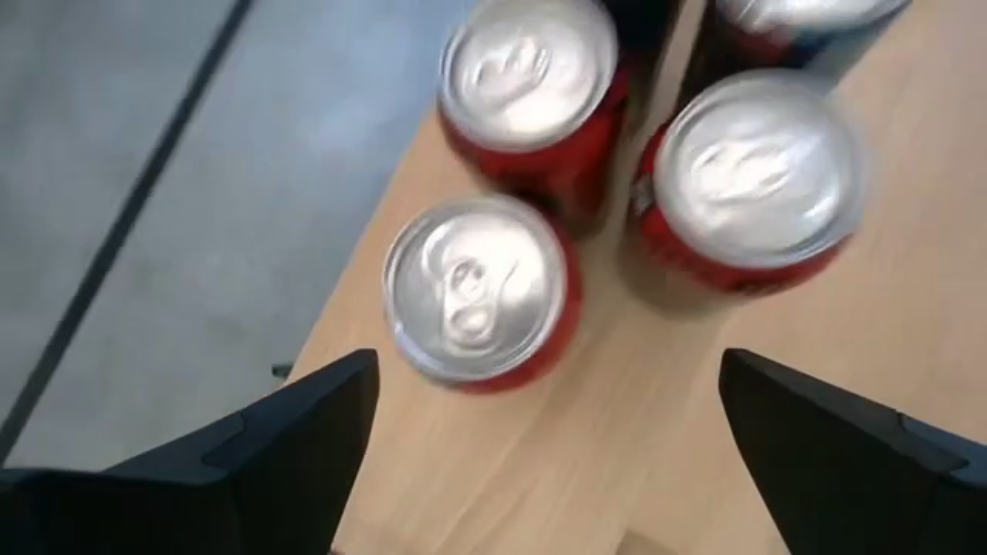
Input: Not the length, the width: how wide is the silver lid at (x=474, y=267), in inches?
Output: Just about 2.1 in.
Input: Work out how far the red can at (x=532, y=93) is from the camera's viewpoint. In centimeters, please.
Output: I'd say 14.3 cm.
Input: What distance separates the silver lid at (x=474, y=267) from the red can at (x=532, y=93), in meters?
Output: About 0.053 m, straight-line.
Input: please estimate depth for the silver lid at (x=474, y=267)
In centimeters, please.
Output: Its depth is about 14.2 cm.
